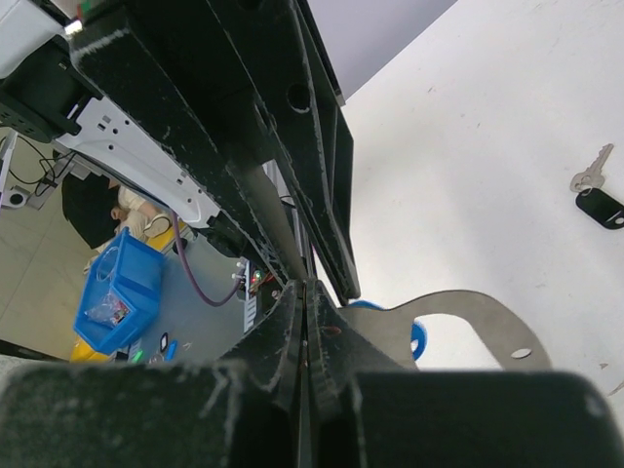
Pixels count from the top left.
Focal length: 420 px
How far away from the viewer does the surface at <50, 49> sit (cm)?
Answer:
41.2cm
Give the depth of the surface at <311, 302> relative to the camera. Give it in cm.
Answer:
11.8cm
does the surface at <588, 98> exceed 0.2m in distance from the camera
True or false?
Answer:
true
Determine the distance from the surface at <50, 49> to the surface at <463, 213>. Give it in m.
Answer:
0.453m
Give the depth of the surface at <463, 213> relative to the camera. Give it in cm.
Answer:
45.3cm
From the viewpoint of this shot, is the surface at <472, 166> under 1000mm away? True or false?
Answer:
true
